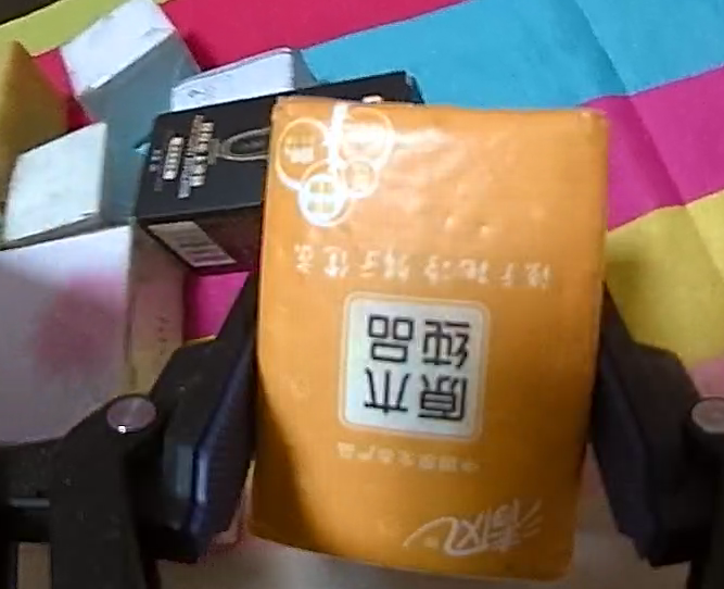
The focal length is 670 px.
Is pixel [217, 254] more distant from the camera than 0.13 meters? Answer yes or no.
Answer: yes
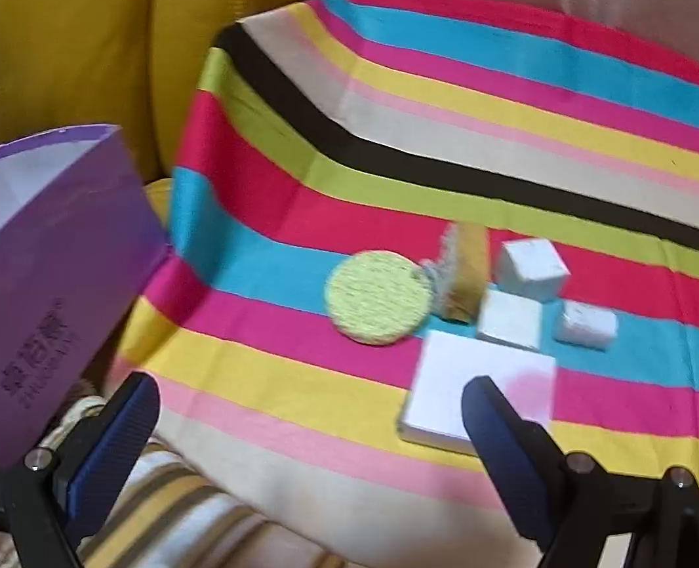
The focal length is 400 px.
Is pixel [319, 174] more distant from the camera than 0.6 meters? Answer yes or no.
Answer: no
